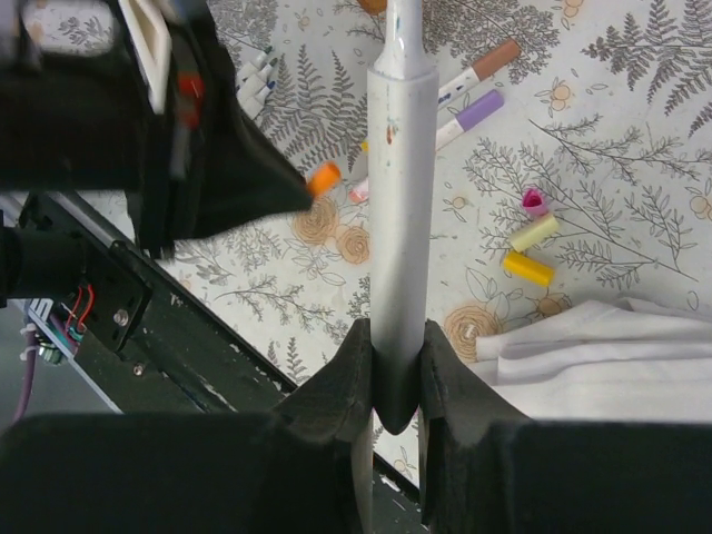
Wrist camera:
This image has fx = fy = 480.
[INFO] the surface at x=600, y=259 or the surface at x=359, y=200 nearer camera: The surface at x=600, y=259
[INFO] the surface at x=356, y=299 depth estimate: 13.8in
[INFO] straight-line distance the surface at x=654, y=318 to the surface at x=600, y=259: 1.8in
